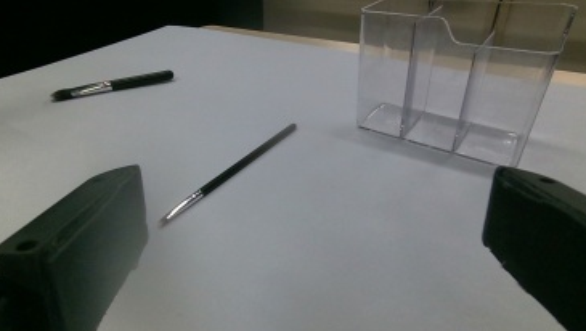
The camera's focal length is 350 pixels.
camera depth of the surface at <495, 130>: 24.4 centimeters
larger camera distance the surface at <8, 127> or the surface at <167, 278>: The surface at <8, 127>
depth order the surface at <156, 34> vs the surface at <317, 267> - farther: The surface at <156, 34>
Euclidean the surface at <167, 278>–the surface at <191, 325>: 3.4 centimeters
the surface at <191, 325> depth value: 17.3 centimeters
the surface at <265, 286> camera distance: 18.8 centimeters
